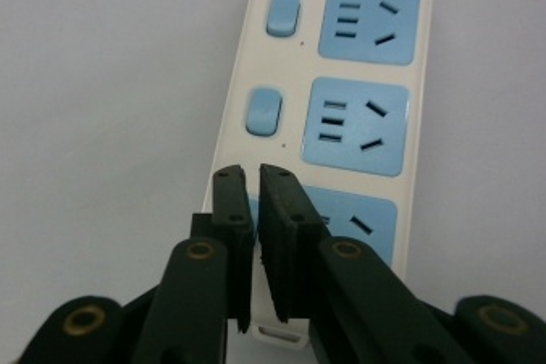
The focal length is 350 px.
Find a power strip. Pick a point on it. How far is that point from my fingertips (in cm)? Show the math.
Where the fingertips would meet: pixel (252, 193), depth ≈ 11.4 cm
Power strip: pixel (323, 107), depth ≈ 12.8 cm
Forward = object depth − fingertip depth = 12.8 − 11.4 = 1.4 cm
Right of the fingertips ≈ 2.7 cm
Down from the fingertips ≈ -3.0 cm
Total distance = √(forward² + right² + down²) = √(1.4² + 2.7² + (-3.0)²) = 4.3 cm
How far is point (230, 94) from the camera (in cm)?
13.6
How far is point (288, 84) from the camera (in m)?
0.133
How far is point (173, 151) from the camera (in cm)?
16.7
